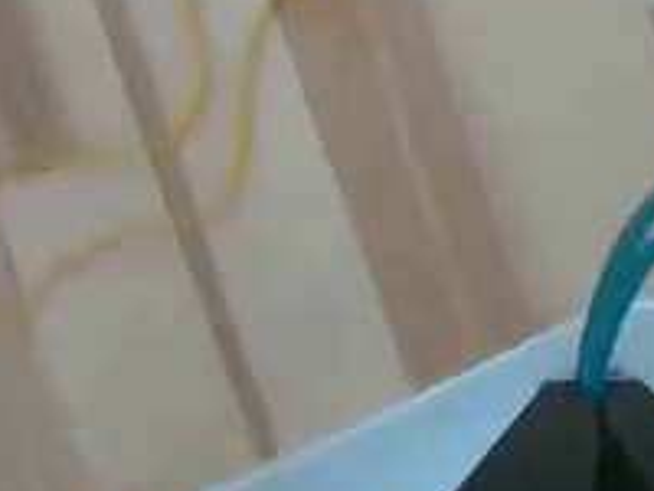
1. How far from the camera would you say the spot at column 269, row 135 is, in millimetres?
282 millimeters
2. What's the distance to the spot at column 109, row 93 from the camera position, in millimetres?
290 millimeters
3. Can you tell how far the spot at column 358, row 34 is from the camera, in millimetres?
277 millimeters
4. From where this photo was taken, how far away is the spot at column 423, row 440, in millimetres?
275 millimeters
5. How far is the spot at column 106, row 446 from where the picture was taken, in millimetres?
292 millimeters
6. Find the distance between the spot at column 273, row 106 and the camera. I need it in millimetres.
282 millimeters
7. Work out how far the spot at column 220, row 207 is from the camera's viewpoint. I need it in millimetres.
285 millimeters
